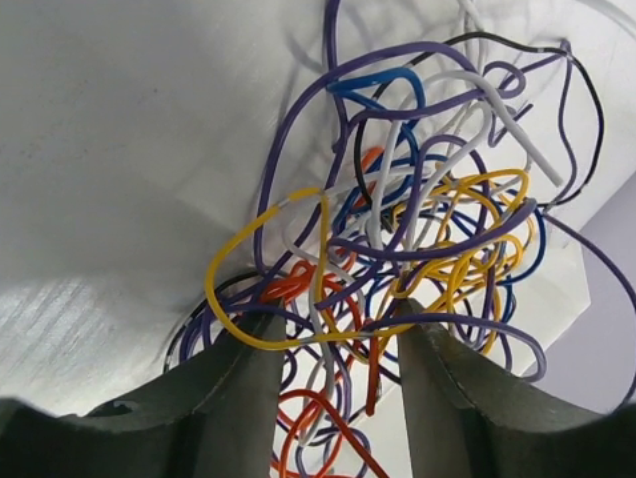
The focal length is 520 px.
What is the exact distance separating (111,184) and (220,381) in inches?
1.42

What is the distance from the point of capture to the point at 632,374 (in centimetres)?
82.1

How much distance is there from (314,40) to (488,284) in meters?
0.092

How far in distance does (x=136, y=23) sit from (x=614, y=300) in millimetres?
944

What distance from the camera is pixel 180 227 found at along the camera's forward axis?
10.4cm

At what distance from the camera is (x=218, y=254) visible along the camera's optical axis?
120 mm

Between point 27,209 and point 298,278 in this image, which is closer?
point 27,209

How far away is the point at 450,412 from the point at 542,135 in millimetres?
212

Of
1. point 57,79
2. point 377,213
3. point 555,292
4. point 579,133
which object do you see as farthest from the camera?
point 555,292

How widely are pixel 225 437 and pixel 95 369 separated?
0.183 ft

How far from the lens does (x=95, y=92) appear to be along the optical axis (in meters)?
0.071

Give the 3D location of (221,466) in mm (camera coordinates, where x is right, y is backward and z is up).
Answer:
(-13, -73, -32)

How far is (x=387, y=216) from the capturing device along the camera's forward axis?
14.9 centimetres

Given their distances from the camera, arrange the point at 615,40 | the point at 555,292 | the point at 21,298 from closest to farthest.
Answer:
the point at 21,298
the point at 615,40
the point at 555,292

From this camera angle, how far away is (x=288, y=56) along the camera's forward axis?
0.299ft

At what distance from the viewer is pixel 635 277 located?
32.96 inches

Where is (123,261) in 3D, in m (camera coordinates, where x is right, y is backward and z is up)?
(-0.036, -0.099, -0.004)

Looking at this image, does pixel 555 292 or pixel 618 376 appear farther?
pixel 618 376

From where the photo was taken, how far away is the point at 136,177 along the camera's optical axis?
8.7cm

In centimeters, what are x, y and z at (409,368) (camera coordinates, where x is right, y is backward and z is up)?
(2.0, -11.5, -2.9)

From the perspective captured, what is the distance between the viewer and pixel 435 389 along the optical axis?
8.3 centimetres

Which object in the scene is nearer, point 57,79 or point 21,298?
point 57,79

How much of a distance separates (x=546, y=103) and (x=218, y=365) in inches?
7.39
